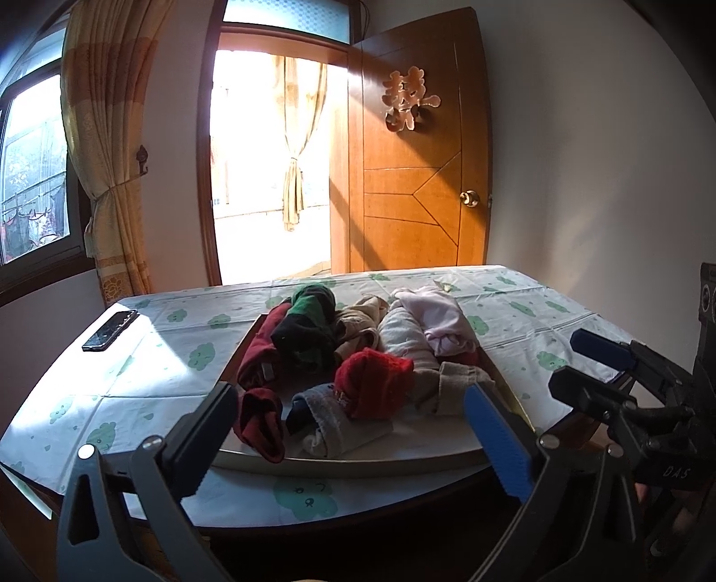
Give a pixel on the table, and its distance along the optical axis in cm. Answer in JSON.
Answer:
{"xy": [134, 381], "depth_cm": 27.5}

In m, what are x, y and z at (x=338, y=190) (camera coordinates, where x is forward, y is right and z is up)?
(1.492, -0.073, 0.675)

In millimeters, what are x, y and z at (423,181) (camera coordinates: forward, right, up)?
(1029, 301, 521)

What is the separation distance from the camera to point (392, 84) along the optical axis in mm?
927

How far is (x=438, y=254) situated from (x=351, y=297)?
0.686 meters

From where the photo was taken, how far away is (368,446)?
219 mm

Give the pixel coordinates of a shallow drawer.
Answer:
(358, 459)

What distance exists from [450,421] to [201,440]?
0.780 ft

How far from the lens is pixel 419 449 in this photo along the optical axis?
0.214 meters

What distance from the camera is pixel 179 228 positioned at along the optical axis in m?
0.927

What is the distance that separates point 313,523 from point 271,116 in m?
3.116

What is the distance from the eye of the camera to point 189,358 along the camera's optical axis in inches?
13.19

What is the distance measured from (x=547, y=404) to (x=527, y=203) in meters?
0.861

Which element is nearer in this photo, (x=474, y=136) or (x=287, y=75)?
(x=474, y=136)

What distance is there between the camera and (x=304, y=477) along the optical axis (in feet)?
0.617

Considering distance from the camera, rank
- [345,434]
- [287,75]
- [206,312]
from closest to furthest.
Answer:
[345,434], [206,312], [287,75]

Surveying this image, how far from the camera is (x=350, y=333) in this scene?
0.287m

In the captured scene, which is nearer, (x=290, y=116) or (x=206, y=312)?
(x=206, y=312)

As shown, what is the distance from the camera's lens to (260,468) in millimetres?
184
